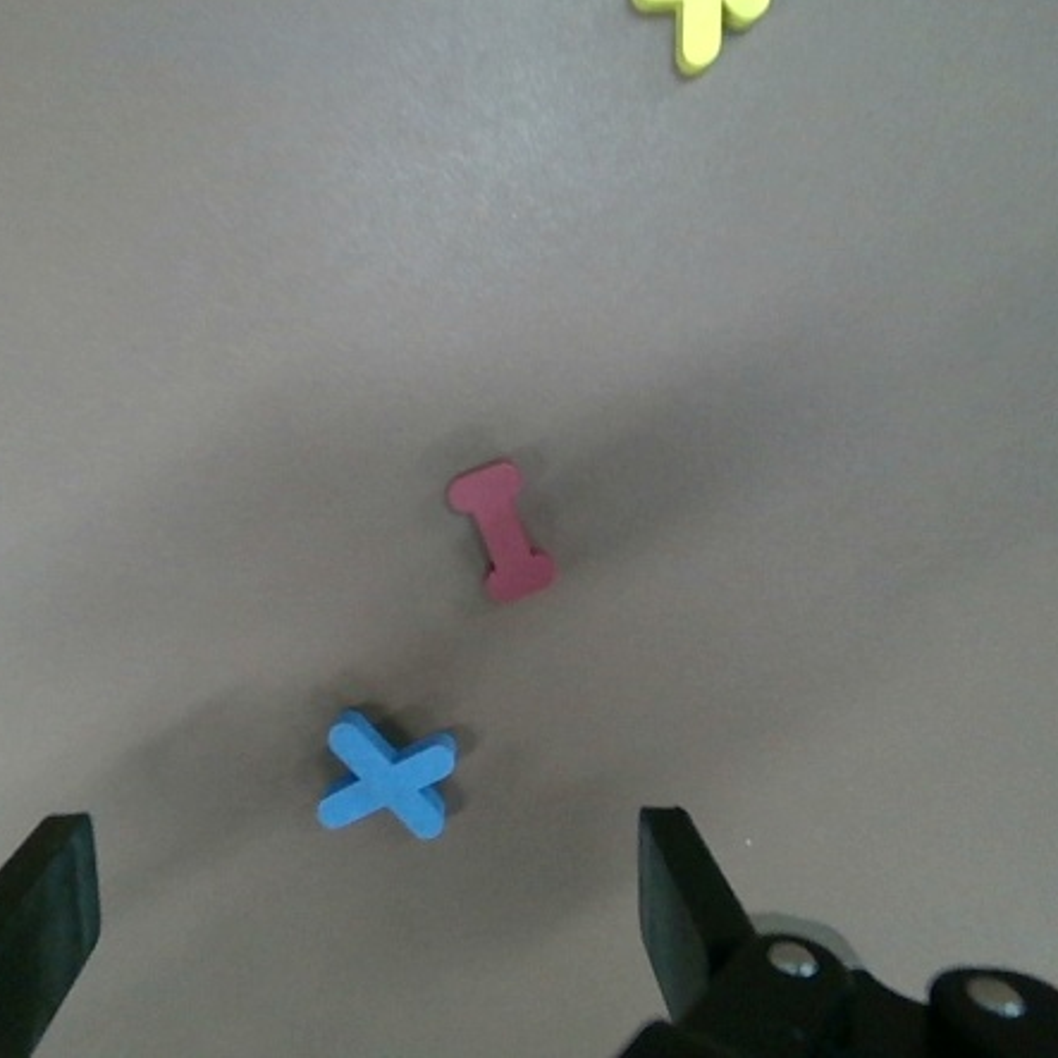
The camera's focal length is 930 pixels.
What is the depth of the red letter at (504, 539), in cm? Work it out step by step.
Actual span ≈ 3.4 cm
Endpoints: (476, 468), (527, 596)
Span in pixels = √((527 - 476)² + (596 - 468)²) = 138 px
Depth = focal length · actual span / span in pixels = 930 · 3.4 / 138 = 22.9 cm
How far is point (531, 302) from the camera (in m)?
0.21
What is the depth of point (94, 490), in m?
0.23
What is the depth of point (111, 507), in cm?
22.7
